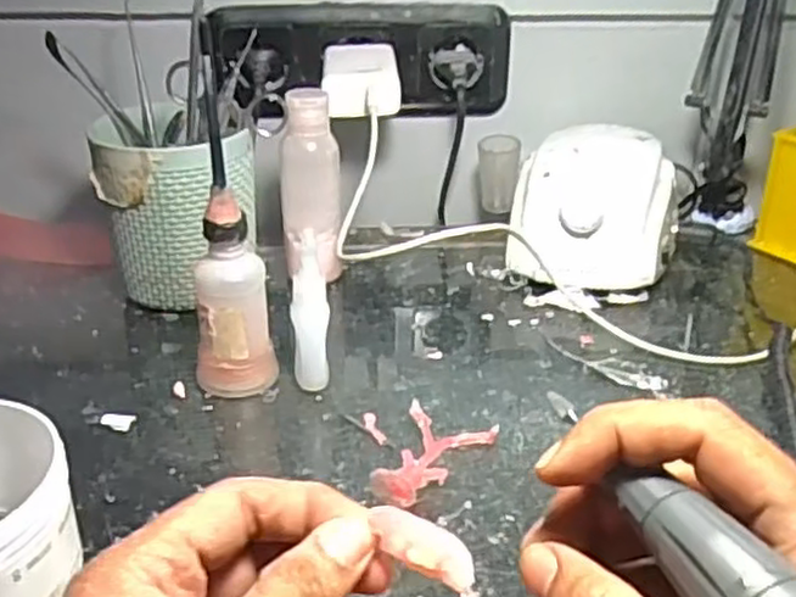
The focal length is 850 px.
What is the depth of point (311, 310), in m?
0.44
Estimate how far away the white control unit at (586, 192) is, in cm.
58.7
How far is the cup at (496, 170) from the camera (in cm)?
63.2
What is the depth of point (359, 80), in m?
0.57
